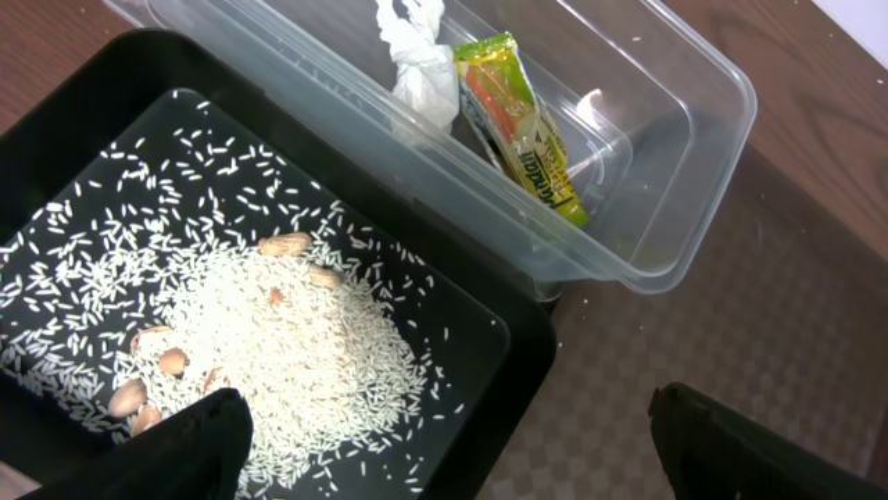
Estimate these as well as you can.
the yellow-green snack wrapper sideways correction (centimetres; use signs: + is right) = 4
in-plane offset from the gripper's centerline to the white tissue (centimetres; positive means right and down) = (-1, -4)
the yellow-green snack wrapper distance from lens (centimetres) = 28
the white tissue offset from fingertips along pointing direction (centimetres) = 19
